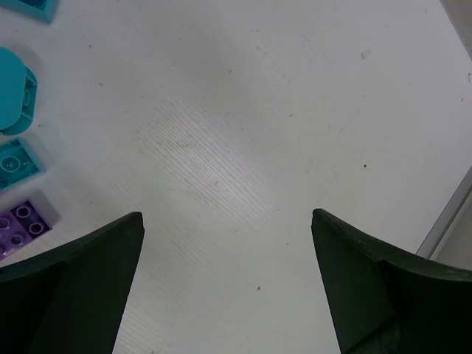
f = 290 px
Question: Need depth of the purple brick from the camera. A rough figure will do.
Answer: 23 centimeters.

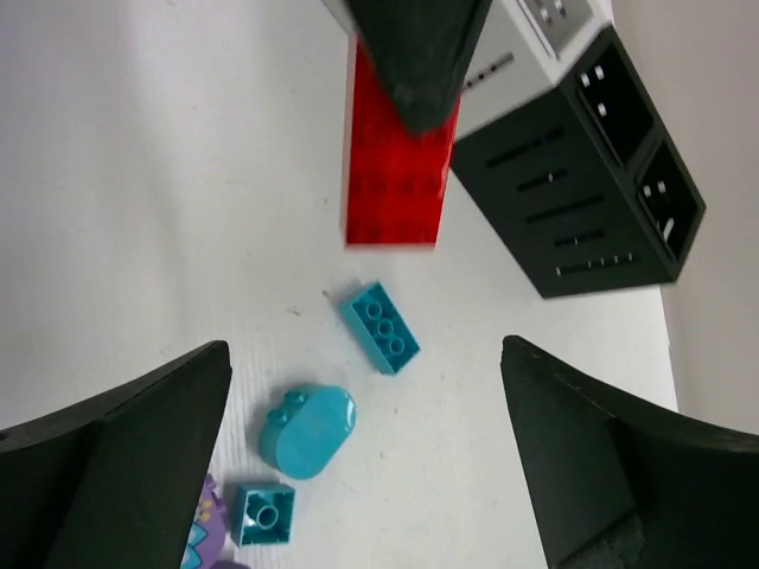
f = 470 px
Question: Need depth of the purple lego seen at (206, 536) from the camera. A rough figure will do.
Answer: 25 centimeters.

